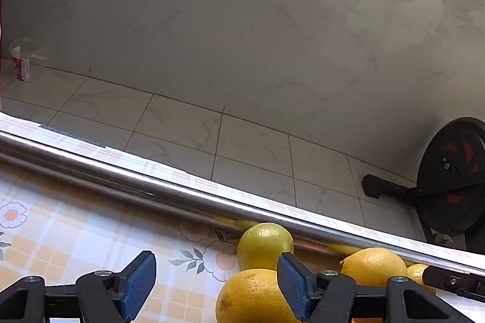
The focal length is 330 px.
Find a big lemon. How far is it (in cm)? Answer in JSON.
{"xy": [256, 307], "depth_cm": 18.6}
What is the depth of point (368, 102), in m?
1.208
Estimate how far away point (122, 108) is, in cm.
117.9
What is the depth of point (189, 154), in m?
1.113
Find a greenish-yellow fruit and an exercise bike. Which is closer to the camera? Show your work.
Greenish-yellow fruit: pixel (263, 245), depth: about 23.3 cm
Exercise bike: pixel (468, 179), depth: about 91.4 cm
Depths: 23.3 < 91.4
Answer: greenish-yellow fruit
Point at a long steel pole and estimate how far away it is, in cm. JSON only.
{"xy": [134, 179], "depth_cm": 26.3}
